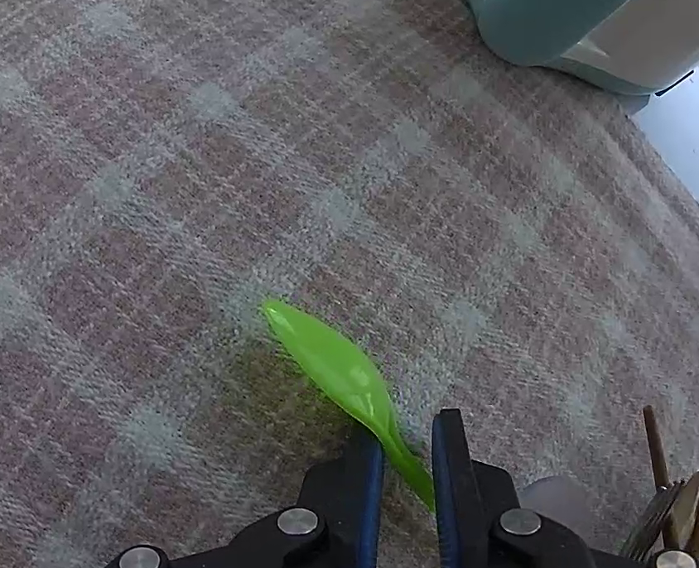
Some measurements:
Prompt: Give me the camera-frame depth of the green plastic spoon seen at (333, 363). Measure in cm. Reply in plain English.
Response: 11.4 cm or so.

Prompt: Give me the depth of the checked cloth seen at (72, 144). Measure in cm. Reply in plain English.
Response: 12.0 cm or so.

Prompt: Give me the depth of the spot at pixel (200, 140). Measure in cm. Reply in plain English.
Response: 13.3 cm or so.

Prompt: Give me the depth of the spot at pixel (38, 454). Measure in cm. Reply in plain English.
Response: 9.7 cm or so.

